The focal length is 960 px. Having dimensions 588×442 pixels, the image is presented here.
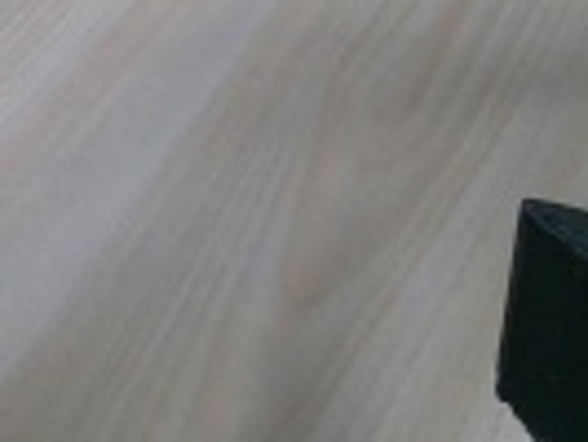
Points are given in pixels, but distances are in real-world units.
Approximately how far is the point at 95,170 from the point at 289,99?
4.6 centimetres

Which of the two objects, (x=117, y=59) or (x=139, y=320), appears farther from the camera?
(x=117, y=59)

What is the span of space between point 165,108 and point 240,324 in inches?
2.10

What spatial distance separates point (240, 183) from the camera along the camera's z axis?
19.4cm

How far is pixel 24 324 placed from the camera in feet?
0.553

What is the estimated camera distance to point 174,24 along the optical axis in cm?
21.7

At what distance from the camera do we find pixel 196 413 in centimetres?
16.5

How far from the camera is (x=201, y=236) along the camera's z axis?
185mm

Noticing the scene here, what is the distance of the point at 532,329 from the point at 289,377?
0.075 metres

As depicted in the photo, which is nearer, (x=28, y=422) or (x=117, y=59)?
(x=28, y=422)

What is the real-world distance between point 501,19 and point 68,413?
0.139 m

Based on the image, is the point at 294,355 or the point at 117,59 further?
the point at 117,59

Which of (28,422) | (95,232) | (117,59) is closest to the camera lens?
(28,422)

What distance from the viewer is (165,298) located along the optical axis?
0.177 m

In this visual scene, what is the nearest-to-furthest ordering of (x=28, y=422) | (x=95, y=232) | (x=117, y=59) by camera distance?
1. (x=28, y=422)
2. (x=95, y=232)
3. (x=117, y=59)

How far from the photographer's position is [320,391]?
17.1 cm

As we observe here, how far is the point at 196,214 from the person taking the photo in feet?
0.618

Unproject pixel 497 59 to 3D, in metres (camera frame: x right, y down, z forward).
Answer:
(0.045, -0.037, 0.226)

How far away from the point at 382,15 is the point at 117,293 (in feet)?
0.320

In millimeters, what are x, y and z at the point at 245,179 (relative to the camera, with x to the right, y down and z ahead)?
(-10, -8, 195)

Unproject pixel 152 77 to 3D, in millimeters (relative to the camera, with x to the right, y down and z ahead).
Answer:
(-31, -31, 207)

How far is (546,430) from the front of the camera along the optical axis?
10.1 cm

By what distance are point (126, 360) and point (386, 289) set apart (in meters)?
0.051
